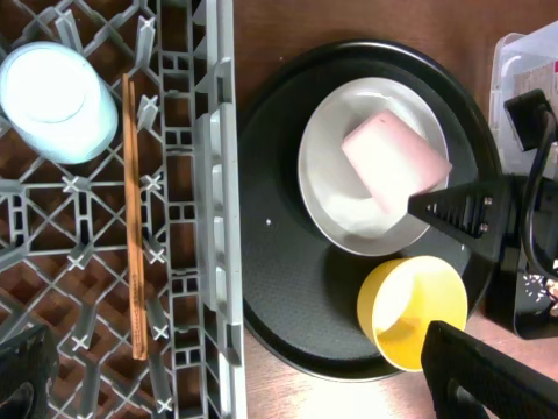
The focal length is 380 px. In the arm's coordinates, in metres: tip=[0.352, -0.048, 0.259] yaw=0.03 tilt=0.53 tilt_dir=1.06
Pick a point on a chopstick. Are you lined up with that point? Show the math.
Chopstick: pixel (134, 238)
Where the gripper would land: (159, 248)
Offset right in the picture ≈ -0.021 m
Offset up in the picture ≈ 0.009 m
Picture right, in the arm's axes = (cos(yaw), sin(yaw)) = (cos(0.03), sin(0.03)) = (1.000, 0.030)
Picture up, in the arm's axes = (-sin(yaw), cos(yaw)) = (-0.030, 1.000)
Move = offset right × picture right + offset up × picture up = -0.021 × (1.000, 0.030) + 0.009 × (-0.030, 1.000) = (-0.021, 0.008) m
Target = tip + move = (0.352, -0.048) + (-0.021, 0.008) = (0.331, -0.040) m
Length of the move = √((-0.021)² + 0.008²) = 0.022 m
Lined up (within 0.02 m)? 0.022 ≥ 0.02, so no
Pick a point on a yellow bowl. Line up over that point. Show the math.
Yellow bowl: pixel (413, 292)
Where the gripper would land: (159, 248)
Offset right in the picture ≈ 0.291 m
Offset up in the picture ≈ -0.063 m
Picture right, in the arm's axes = (cos(yaw), sin(yaw)) = (cos(0.03), sin(0.03)) = (1.000, 0.030)
Picture up, in the arm's axes = (-sin(yaw), cos(yaw)) = (-0.030, 1.000)
Move = offset right × picture right + offset up × picture up = 0.291 × (1.000, 0.030) + (-0.063) × (-0.030, 1.000) = (0.293, -0.054) m
Target = tip + move = (0.352, -0.048) + (0.293, -0.054) = (0.645, -0.102) m
Length of the move = √(0.293² + (-0.054)²) = 0.298 m
Already lined up (within 0.02 m)? 0.298 ≥ 0.02, so no
